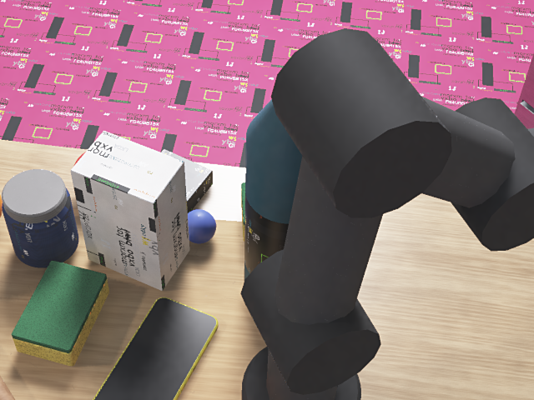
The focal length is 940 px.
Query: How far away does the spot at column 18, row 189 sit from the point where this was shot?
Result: ~101.6cm
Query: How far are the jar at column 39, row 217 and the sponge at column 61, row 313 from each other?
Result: ~10.5cm
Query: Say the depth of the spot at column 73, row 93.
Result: ~235.9cm
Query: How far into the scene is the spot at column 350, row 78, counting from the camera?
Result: ~62.8cm
